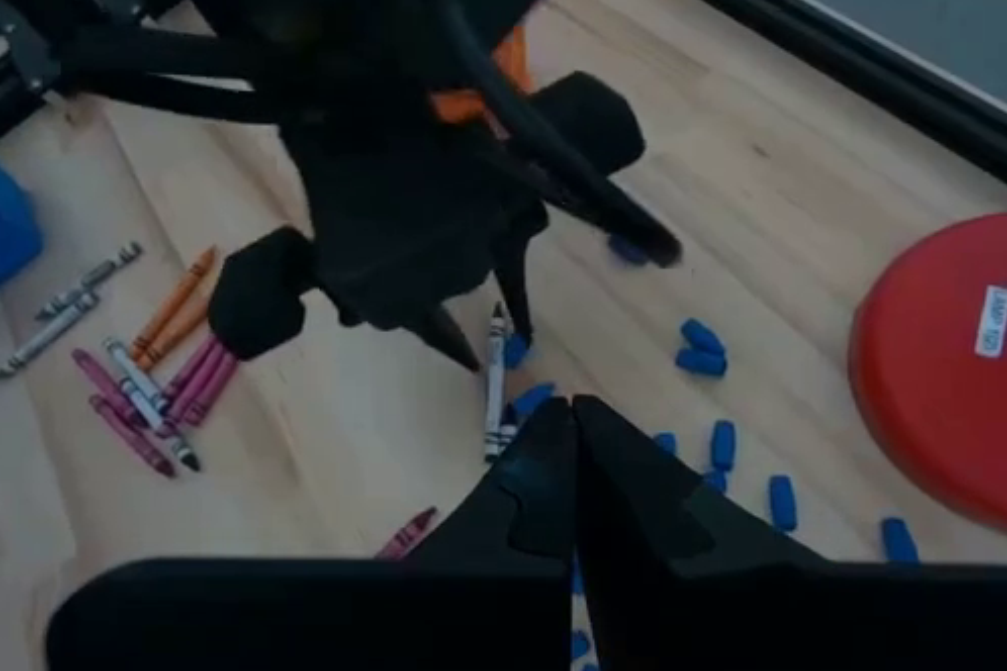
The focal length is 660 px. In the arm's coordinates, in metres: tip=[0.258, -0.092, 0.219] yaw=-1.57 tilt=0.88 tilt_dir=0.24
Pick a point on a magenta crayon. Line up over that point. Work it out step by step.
Magenta crayon: pixel (126, 431)
Where the gripper would land: (662, 575)
Error right in the picture ≈ -0.319 m
Error up in the picture ≈ 0.090 m
Picture right, in the arm's axes = (cos(yaw), sin(yaw)) = (cos(-1.57), sin(-1.57)) = (0.001, -1.000)
Picture up, in the arm's axes = (-sin(yaw), cos(yaw)) = (1.000, 0.001)
Move = error right × picture right + error up × picture up = -0.319 × (0.001, -1.000) + 0.090 × (1.000, 0.001) = (0.090, 0.319) m
New position = tip + move = (0.258, -0.092) + (0.090, 0.319) = (0.348, 0.227) m
Distance to move = √(0.090² + 0.319²) = 0.331 m
Lined up to begin with (within 0.02 m)? 0.331 ≥ 0.02, so no
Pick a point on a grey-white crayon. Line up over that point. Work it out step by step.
Grey-white crayon: pixel (148, 389)
Where the gripper would land: (662, 575)
Error right in the picture ≈ -0.308 m
Error up in the picture ≈ 0.116 m
Picture right, in the arm's axes = (cos(yaw), sin(yaw)) = (cos(-1.57), sin(-1.57)) = (0.001, -1.000)
Picture up, in the arm's axes = (-sin(yaw), cos(yaw)) = (1.000, 0.001)
Move = error right × picture right + error up × picture up = -0.308 × (0.001, -1.000) + 0.116 × (1.000, 0.001) = (0.116, 0.308) m
New position = tip + move = (0.258, -0.092) + (0.116, 0.308) = (0.374, 0.216) m
Distance to move = √(0.116² + 0.308²) = 0.329 m
Lined up to begin with (within 0.02 m)? 0.329 ≥ 0.02, so no
